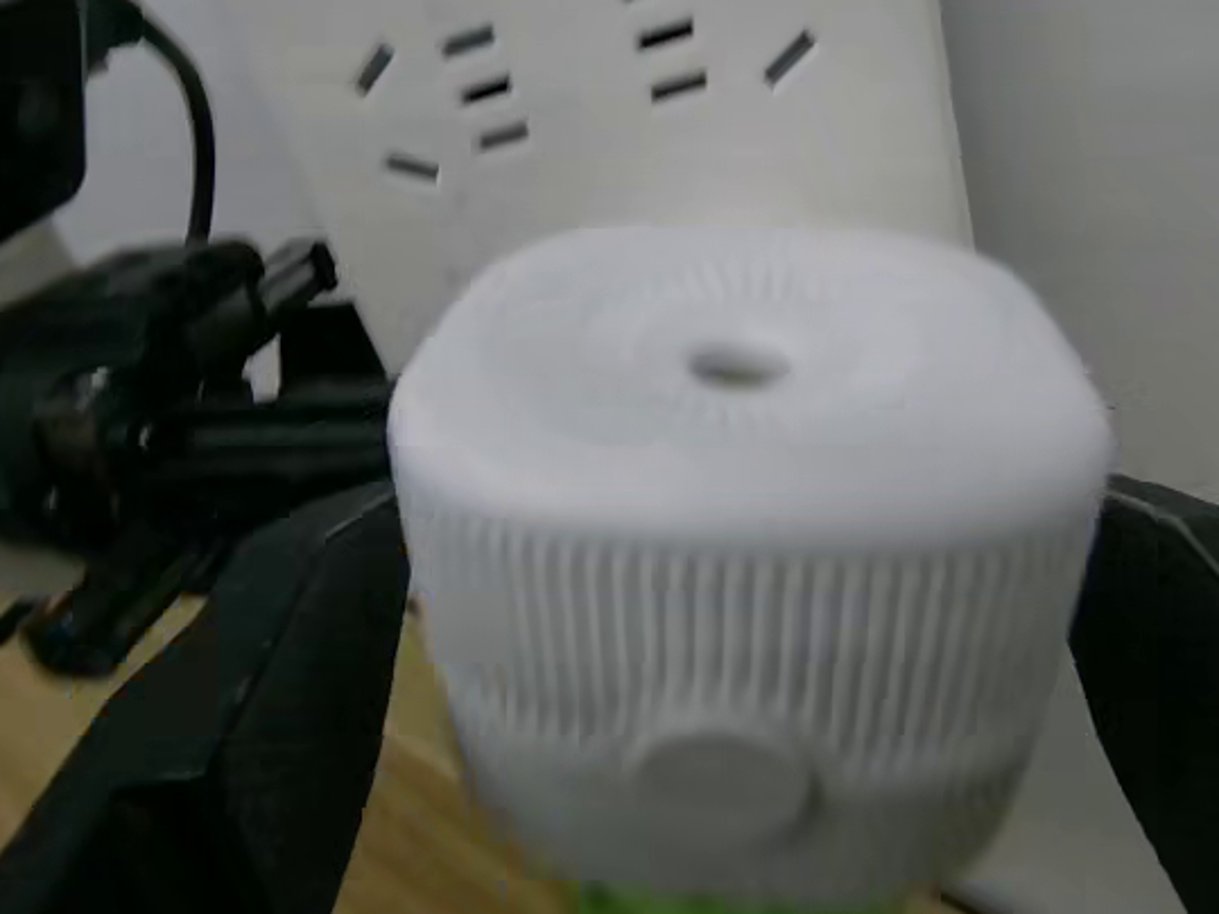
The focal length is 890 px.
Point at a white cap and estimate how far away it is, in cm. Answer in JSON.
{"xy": [749, 494], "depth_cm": 6.1}
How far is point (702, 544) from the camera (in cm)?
6.0
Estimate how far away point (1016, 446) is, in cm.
6.6
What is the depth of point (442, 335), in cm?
8.2
